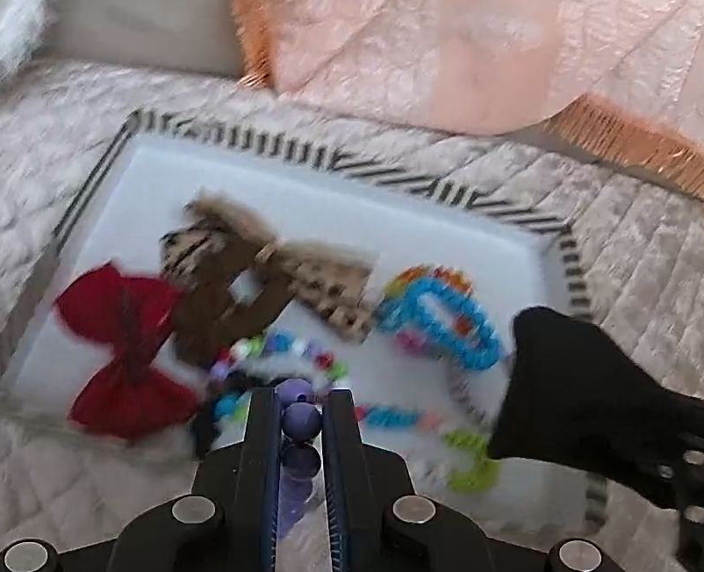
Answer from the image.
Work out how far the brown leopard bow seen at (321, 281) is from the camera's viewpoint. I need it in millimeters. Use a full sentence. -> The estimated depth of the brown leopard bow seen at (321, 281) from the camera is 306 mm.
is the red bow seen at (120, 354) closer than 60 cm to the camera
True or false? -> True
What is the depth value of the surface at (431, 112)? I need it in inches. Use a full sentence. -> The surface at (431, 112) has a depth from the camera of 17.9 in.
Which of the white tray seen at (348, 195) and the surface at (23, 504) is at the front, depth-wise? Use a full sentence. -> When the white tray seen at (348, 195) and the surface at (23, 504) are compared by distance to the camera, the closer is the surface at (23, 504).
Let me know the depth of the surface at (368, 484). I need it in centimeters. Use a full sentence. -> The surface at (368, 484) appears at a camera distance of 8.8 cm.
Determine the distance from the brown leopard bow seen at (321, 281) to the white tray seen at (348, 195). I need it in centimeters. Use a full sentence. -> Measured point to point, the brown leopard bow seen at (321, 281) and the white tray seen at (348, 195) are 10.2 cm apart.
